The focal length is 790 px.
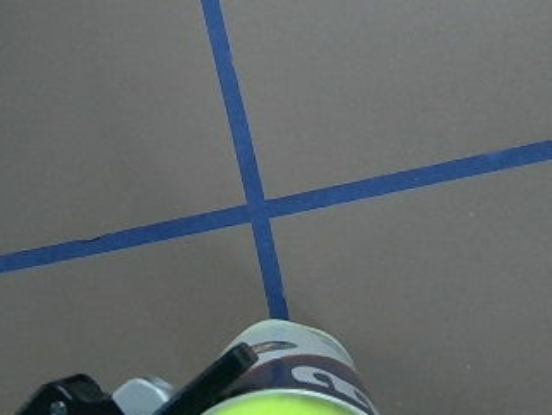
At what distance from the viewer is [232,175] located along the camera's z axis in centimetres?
43.3

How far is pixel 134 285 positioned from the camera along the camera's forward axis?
17.04 inches

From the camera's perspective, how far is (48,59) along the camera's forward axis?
44.1 centimetres

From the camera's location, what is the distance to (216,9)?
438 mm

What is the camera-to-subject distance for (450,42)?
431mm

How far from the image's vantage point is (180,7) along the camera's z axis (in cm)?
43.9

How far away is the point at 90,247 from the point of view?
43.5 cm

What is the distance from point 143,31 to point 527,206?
226mm

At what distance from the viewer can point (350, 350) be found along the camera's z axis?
42.6 cm

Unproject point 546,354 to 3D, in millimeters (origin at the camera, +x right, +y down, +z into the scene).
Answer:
(135, 74, 421)

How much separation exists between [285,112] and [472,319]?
14.5 cm

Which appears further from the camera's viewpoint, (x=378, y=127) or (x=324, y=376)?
(x=378, y=127)

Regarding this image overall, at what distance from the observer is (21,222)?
1.436 feet

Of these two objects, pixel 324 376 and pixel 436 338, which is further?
pixel 436 338

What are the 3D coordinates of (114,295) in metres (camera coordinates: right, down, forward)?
(-0.090, 0.049, 0.433)

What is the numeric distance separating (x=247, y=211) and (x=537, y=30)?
178 mm

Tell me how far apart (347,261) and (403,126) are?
0.078 m

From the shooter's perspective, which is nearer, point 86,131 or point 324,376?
point 324,376

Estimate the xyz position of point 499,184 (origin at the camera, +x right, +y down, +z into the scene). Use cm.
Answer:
(11.5, -1.2, 42.6)

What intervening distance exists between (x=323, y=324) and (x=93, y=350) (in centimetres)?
12.7

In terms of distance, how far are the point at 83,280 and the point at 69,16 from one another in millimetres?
151
